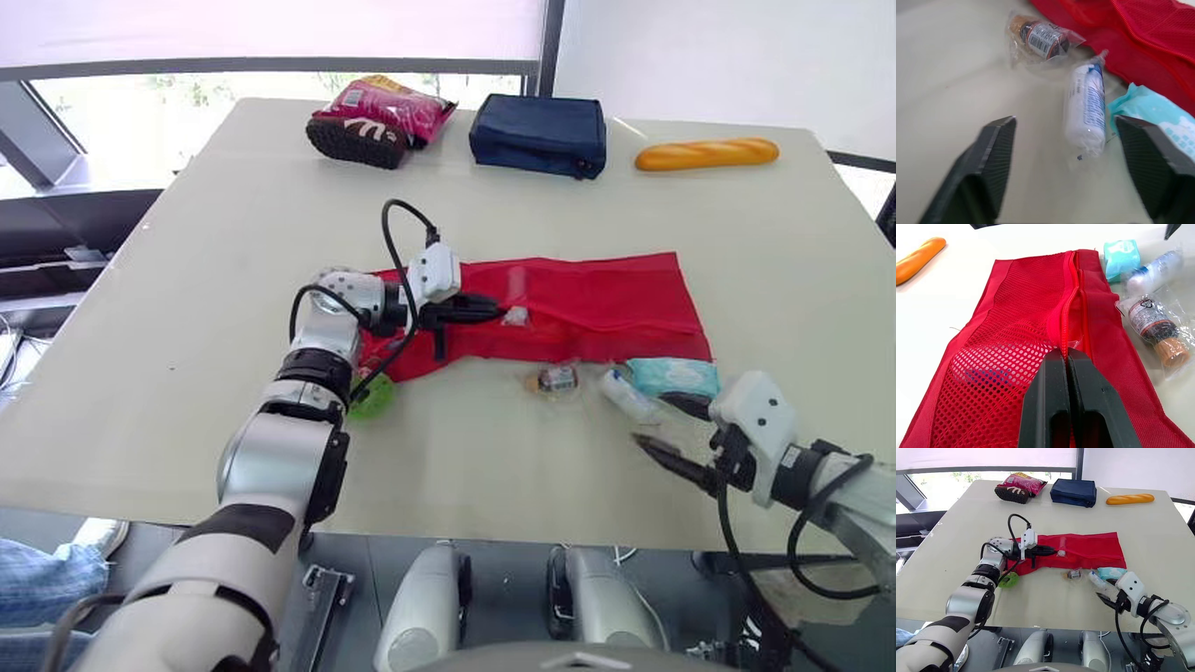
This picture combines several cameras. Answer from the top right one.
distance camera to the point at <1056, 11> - 20.7 cm
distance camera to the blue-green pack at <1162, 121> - 12.9 cm
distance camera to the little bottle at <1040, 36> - 17.1 cm
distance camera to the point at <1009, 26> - 20.4 cm
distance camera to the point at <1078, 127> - 12.4 cm
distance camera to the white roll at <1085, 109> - 13.0 cm
